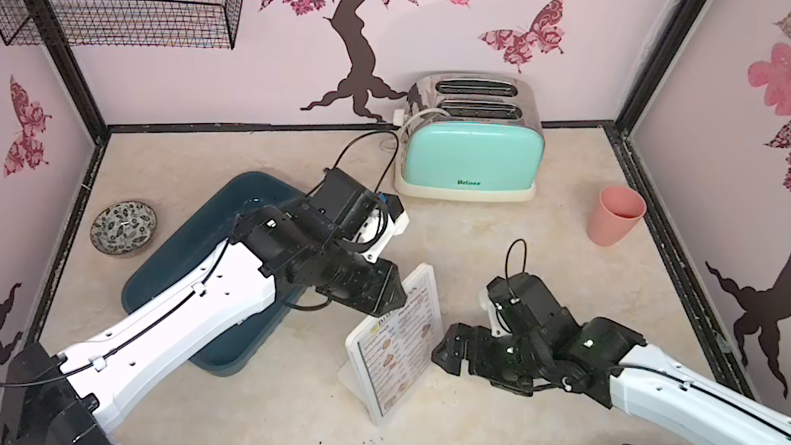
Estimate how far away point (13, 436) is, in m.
0.450
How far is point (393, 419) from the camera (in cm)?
84.0
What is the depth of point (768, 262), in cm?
85.5
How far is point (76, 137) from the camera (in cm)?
119.8
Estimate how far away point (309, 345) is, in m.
0.918
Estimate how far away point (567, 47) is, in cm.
116.2
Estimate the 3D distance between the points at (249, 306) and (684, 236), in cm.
96.0
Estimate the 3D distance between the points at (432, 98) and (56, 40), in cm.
71.9
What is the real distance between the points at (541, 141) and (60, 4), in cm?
106.0
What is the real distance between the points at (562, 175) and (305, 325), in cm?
61.5
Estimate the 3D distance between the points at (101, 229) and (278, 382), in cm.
43.4
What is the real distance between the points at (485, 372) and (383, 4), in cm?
68.8
